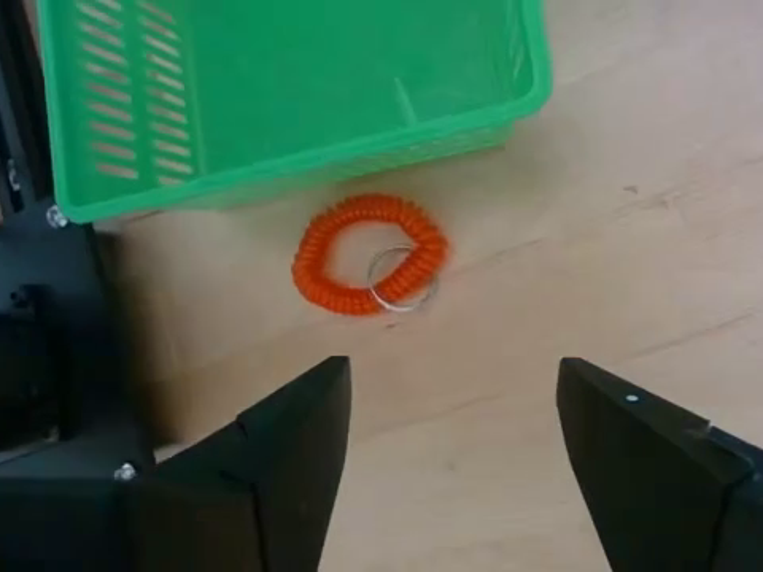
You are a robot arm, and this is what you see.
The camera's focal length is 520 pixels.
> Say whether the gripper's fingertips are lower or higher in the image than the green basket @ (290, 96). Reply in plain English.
The gripper's fingertips are lower in the image.
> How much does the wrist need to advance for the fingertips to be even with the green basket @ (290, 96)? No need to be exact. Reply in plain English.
Ignoring sideways offset, the green basket is ahead of the fingertips along the gripper's axis by 5 in.
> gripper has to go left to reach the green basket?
yep
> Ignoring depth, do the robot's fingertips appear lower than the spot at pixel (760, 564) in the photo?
Nope.
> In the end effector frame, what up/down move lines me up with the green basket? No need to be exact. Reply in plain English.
In the wrist view, the vertical jog that puts the tool tip in line with the green basket is 2 in up.
